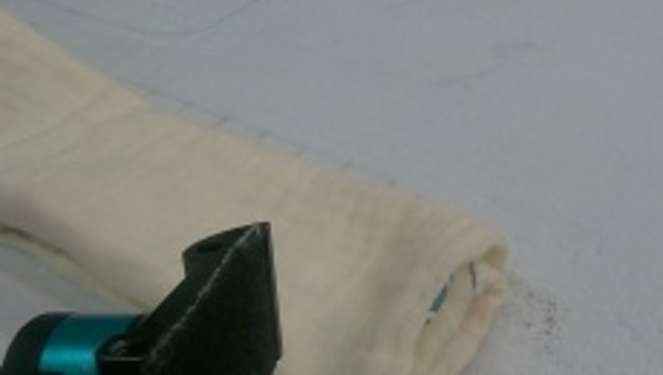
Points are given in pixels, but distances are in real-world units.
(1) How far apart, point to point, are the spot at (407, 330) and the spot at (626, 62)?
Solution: My estimate is 193mm.
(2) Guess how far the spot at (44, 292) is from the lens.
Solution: The depth is 205mm.
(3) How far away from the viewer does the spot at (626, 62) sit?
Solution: About 276mm.
